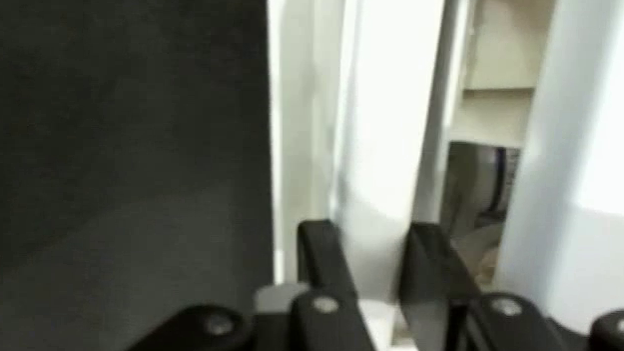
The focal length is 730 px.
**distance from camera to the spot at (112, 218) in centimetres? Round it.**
24

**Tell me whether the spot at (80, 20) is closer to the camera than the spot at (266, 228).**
yep

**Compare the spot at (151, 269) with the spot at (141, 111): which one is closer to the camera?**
spot at (141, 111)

